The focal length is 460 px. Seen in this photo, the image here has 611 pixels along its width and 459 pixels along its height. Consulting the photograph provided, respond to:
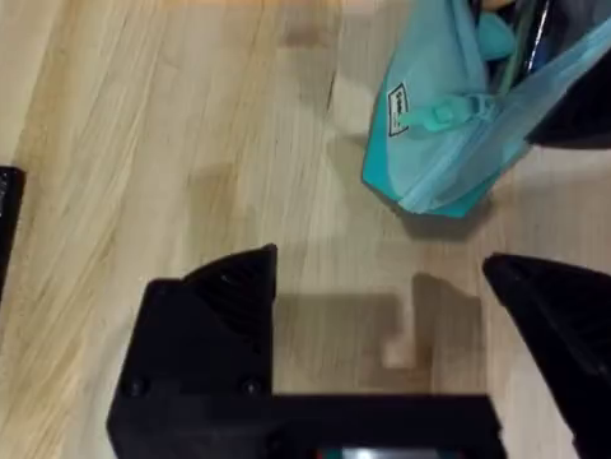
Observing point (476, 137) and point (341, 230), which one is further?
point (341, 230)

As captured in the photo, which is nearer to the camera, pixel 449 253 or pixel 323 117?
pixel 449 253

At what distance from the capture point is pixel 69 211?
12.90 inches

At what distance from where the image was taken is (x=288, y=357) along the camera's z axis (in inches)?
12.02

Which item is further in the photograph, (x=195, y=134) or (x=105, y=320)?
(x=195, y=134)

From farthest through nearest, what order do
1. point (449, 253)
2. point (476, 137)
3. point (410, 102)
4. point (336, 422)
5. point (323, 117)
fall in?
point (323, 117) → point (449, 253) → point (410, 102) → point (476, 137) → point (336, 422)

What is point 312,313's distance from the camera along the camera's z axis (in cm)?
31.3

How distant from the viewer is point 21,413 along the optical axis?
294 millimetres

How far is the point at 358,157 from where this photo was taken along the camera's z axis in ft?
1.114

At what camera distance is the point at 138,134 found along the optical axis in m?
0.342

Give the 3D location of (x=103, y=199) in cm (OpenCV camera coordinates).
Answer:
(-14.7, -2.2, 33.0)

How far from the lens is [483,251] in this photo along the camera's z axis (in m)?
0.324

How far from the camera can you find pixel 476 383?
0.994 feet

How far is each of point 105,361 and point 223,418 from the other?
229 mm

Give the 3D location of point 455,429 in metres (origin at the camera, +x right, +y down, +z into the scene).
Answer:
(0.032, 0.043, 0.102)

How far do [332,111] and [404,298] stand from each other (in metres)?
0.145

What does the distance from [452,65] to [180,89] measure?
0.651 ft

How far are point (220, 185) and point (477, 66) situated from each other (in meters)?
0.181

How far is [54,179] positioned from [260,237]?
161 millimetres

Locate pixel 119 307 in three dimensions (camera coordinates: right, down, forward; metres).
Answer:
(-0.128, 0.054, 0.312)

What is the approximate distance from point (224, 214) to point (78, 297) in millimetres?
117

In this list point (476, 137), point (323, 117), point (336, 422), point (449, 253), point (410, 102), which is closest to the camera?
point (336, 422)

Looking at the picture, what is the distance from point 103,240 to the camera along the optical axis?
1.059 feet
